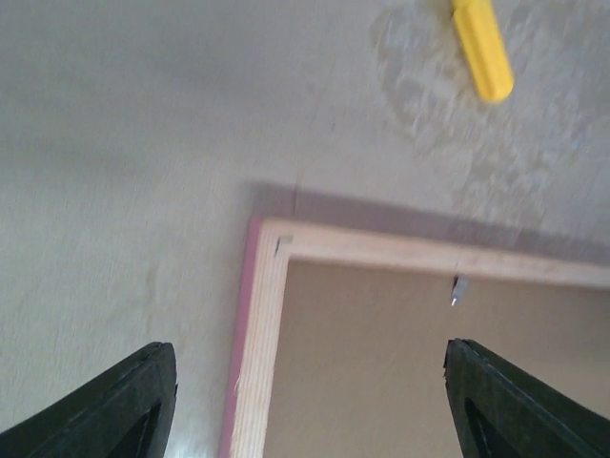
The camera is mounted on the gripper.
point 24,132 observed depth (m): 0.141
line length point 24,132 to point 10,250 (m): 0.046
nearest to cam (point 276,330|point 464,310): point 276,330
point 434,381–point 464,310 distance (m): 0.046
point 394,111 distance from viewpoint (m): 0.203
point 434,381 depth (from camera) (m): 0.222
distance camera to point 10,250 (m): 0.141
